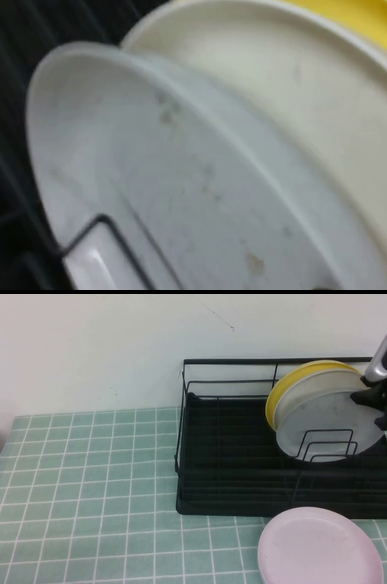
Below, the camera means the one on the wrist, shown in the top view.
Q: Camera-to-point (32, 17) range?
(a) 13.1in
(b) 19.3in
(c) 28.4in
(d) 41.8in
A: a
Q: Is it point (46, 277) or point (27, 72) that's closer to the camera?
(a) point (46, 277)
(b) point (27, 72)
A: a
Q: From where the camera stands, is point (13, 164) or point (63, 18) closer?
(a) point (13, 164)
(b) point (63, 18)
A: a
Q: Camera distance of point (30, 43)?
(a) 5.9in
(b) 12.9in
A: b
Q: Is point (12, 20) out past 30in from the camera?
(a) No
(b) Yes
A: a
